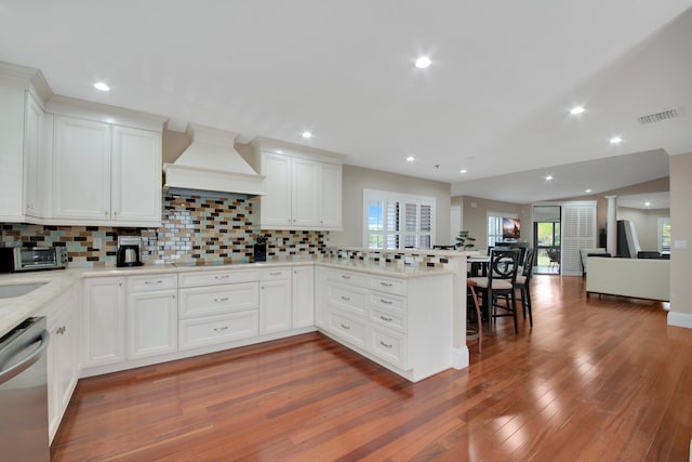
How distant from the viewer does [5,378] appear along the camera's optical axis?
97 cm

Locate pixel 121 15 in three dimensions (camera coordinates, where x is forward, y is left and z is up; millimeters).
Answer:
(1601, 1217, 1167)

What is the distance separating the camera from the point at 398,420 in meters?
1.92

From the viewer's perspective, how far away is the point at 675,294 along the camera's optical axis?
4.09m

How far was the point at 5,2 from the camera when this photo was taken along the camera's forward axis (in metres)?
1.51

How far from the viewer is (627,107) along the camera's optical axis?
2.71 metres

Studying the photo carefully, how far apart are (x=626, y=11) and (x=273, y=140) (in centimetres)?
314

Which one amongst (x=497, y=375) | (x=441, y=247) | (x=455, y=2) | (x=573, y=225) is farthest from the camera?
(x=573, y=225)

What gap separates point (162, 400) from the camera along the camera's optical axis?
84.4 inches

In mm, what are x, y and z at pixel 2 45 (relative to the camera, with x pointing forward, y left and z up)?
(1851, 2153, 1159)

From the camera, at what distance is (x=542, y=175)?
22.0 feet

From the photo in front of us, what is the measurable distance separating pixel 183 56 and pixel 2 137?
4.73 feet

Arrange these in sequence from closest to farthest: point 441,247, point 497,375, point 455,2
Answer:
point 455,2
point 497,375
point 441,247

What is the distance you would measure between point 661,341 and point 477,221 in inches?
238

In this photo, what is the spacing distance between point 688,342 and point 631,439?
275 cm

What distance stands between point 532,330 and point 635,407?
174 centimetres

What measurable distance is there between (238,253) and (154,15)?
8.36 feet

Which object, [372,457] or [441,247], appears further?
[441,247]

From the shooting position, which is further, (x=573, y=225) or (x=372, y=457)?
(x=573, y=225)

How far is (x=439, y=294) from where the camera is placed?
8.59ft

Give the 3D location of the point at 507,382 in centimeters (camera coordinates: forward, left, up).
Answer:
(244, -133, -125)

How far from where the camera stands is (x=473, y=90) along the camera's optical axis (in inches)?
94.1

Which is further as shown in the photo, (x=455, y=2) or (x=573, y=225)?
(x=573, y=225)
